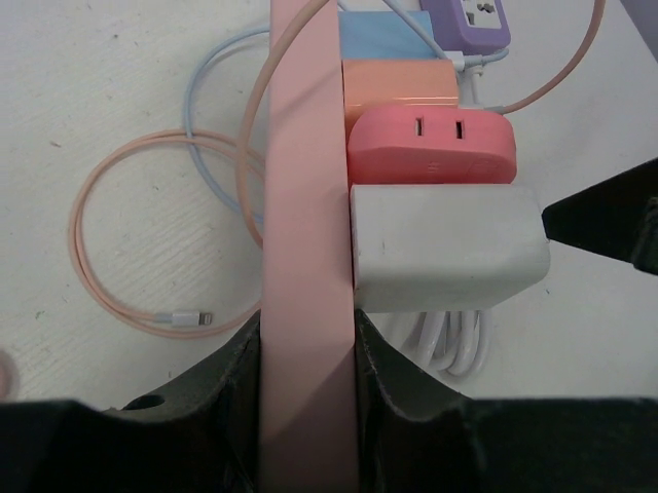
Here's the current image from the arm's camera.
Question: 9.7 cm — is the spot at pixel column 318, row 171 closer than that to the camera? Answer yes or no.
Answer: No

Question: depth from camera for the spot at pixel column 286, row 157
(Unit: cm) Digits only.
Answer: 13.1

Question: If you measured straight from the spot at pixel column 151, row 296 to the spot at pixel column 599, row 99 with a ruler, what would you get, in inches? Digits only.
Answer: 16.9

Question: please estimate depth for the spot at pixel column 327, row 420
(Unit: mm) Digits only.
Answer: 104

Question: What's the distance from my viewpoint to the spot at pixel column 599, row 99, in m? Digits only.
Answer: 0.385

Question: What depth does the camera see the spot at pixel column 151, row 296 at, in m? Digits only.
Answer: 0.217

